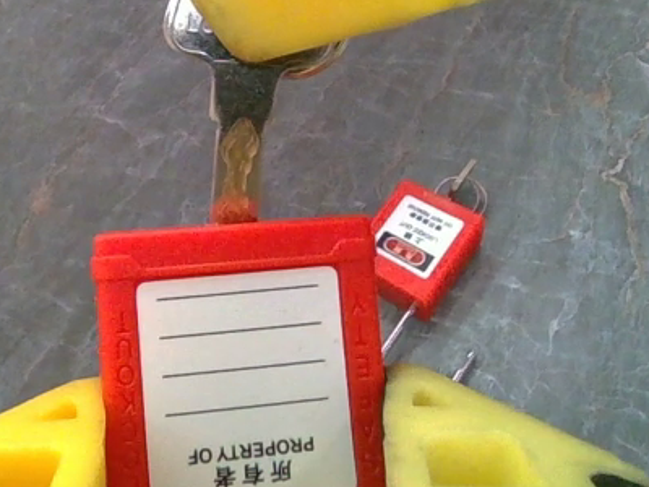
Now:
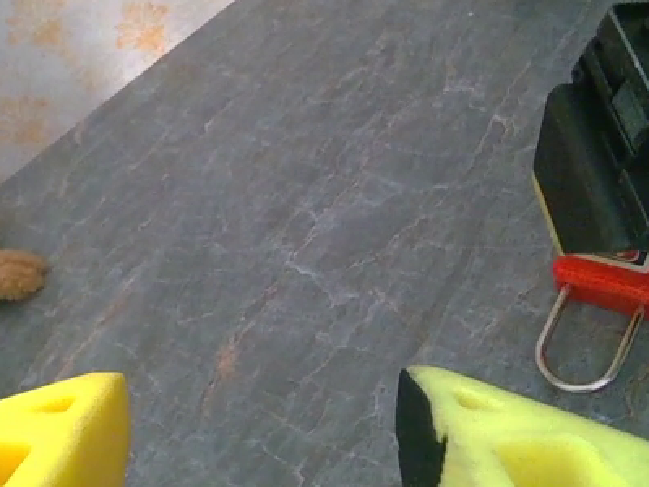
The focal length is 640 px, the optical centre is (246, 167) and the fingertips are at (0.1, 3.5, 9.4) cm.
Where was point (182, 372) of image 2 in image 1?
out of view
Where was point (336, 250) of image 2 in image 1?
[142, 101]
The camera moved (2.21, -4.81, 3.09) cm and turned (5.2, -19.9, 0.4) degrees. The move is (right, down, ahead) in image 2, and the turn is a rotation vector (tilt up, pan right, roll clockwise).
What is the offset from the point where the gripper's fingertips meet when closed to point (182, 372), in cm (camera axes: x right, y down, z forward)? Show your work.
In image 1: out of view, so can't triangulate
Estimated depth ≈ 33.2 cm
Right of the camera = (x - centre x) · depth / focal length = (182 - 246) · 33.2 / 640 = -3.3 cm
Down from the camera = (y - centre y) · depth / focal length = (372 - 167) · 33.2 / 640 = 10.6 cm
Offset = (right, down, depth) - fingertips = (-3.3, 10.6, 33.2) - (0.1, 3.5, 9.4) = (-3.4, 7.1, 23.8) cm
Would closing now pinch that exact spot? no
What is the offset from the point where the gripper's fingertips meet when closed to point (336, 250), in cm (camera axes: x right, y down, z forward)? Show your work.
In image 1: (142, 101)
Lens distortion: small
Corrected for the turn = (142, 101) rotated by (-5.2, 19.9, -0.4) degrees = (366, 160)
Parallax in y = 160 - 250 = -90 px
Pixels from centre = 160 - 167 = -7 px
Depth = (focal length · move down - pixels from centre · move ahead) / parallax = (640 · (-4.81) - (-7) · 3.09) / (-90) = (-3078.4 - (-21.63)) / (-90) = -3056.77 / (-90) = 34.0 cm
Right of the camera = (x - centre x) · depth / focal length = (336 - 246) · 34.0 / 640 = 4.8 cm
Down from the camera = (y - centre y) · depth / focal length = (250 - 167) · 34.0 / 640 = 4.4 cm
Offset = (right, down, depth) - fingertips = (4.8, 4.4, 34.0) - (0.1, 3.5, 9.4) = (4.7, 0.9, 24.6) cm
Would closing now pinch that exact spot? no
